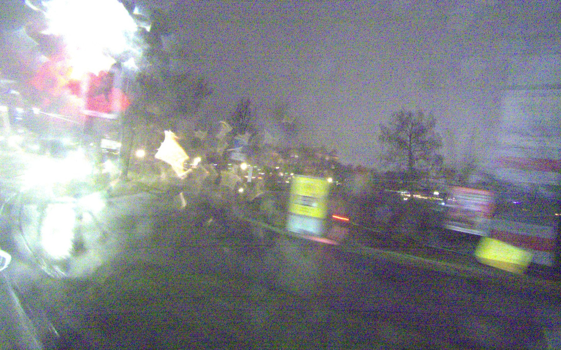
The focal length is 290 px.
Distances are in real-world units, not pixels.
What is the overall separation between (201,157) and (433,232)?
3524 centimetres

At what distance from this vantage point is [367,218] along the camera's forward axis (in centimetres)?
1092

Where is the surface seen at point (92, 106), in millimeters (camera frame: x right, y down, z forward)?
(-3593, -1389, 5470)

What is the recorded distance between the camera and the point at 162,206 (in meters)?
9.64

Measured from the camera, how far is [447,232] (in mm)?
7965

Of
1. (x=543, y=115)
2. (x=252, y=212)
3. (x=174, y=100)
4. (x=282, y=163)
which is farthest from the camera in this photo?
(x=282, y=163)

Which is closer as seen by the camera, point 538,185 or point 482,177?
point 538,185

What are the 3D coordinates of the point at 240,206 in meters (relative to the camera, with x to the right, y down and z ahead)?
(-1.67, 0.93, 11.69)

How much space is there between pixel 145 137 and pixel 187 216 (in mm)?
22801

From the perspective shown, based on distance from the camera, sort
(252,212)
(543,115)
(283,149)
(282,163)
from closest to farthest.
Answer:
1. (543,115)
2. (252,212)
3. (282,163)
4. (283,149)

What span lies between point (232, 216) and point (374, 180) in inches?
210

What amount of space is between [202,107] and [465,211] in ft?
43.5

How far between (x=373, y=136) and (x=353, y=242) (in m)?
29.3

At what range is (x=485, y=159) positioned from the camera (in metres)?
9.81

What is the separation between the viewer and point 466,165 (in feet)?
31.2

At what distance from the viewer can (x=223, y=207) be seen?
11.1 m

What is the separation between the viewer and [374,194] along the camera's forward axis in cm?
1052

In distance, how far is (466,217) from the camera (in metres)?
7.88

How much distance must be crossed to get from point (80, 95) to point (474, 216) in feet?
31.5

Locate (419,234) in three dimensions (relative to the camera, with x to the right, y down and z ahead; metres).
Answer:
(4.20, 1.50, 8.78)

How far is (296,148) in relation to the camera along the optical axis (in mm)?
62627

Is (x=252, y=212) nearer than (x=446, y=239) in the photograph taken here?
No
